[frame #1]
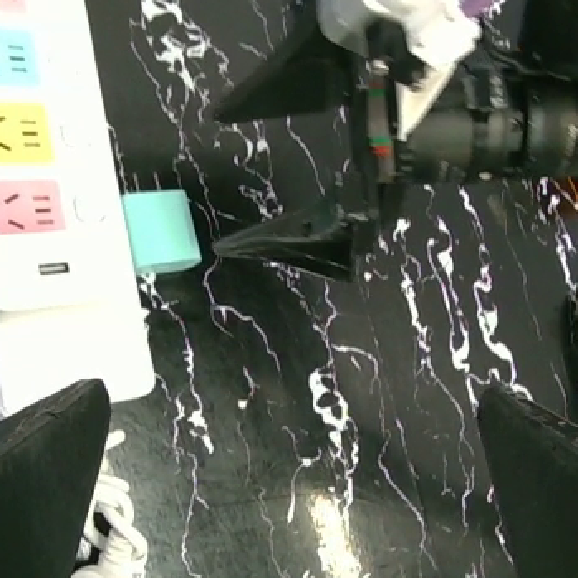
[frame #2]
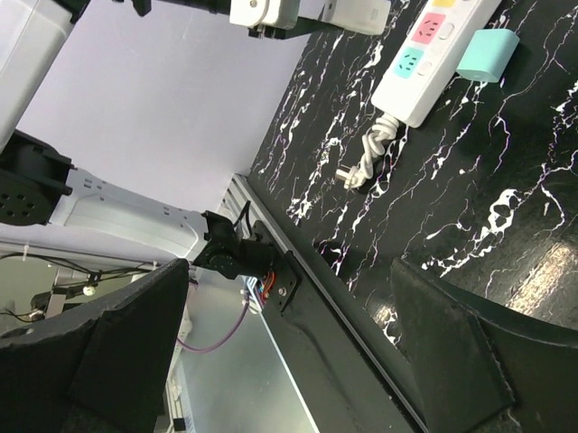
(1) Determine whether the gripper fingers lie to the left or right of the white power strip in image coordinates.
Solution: left
